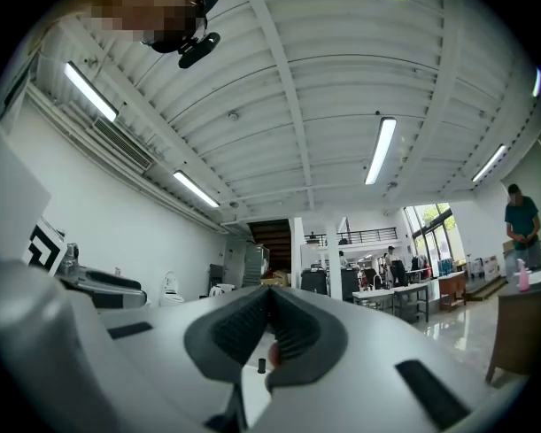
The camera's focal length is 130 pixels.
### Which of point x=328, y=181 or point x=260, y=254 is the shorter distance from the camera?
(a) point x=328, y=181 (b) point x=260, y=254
a

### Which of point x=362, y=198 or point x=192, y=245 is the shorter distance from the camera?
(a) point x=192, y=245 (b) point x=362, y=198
b

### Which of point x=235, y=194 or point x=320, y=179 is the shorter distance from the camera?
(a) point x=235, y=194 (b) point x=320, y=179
b

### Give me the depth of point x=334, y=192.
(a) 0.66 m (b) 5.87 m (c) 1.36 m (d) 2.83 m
d

